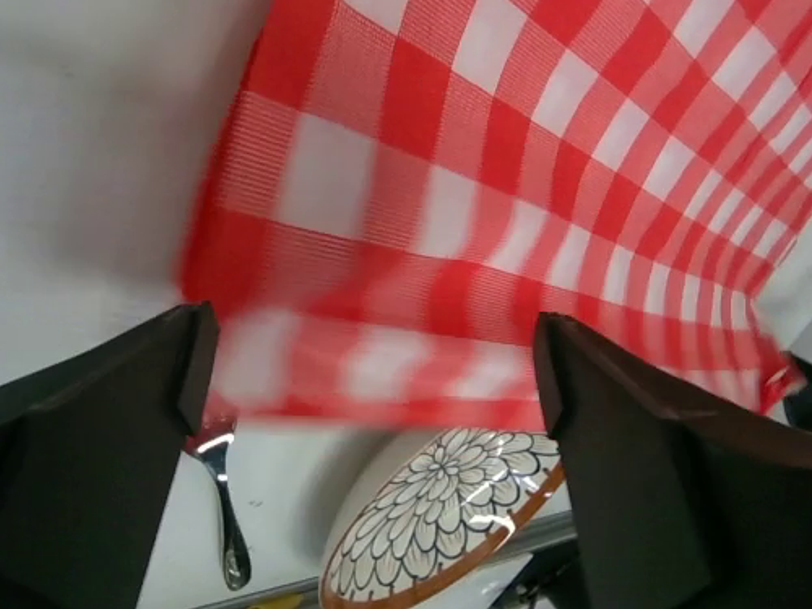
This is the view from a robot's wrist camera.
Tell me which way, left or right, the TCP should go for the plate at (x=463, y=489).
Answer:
right
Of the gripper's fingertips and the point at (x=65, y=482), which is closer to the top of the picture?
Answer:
the gripper's fingertips
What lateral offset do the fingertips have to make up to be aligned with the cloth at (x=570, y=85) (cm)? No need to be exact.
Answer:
right by 8
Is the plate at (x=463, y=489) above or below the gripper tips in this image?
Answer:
below
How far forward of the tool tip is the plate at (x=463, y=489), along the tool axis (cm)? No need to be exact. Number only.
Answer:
7
